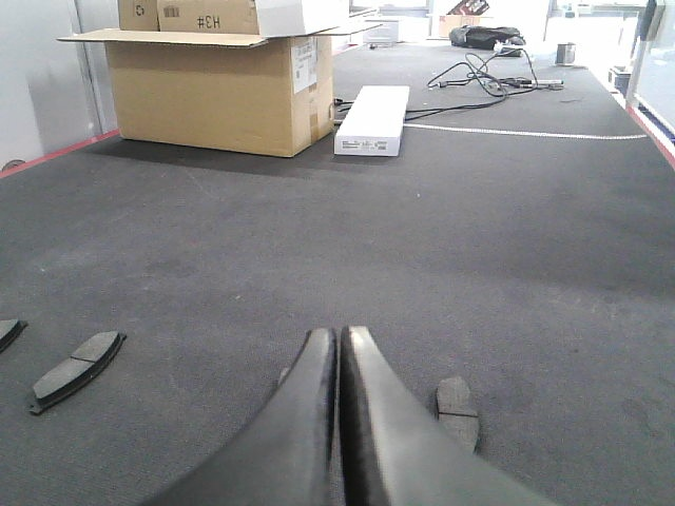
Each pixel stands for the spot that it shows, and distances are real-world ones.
What's the spatial distance between point (498, 154) and point (88, 273)? 0.843 m
What's the spatial distance between point (605, 125) and point (556, 298)? 0.905 m
What's the spatial distance between point (348, 399) and point (404, 103)? 1.321 m
Find the distance between point (170, 149) and the camera. 1.199 m
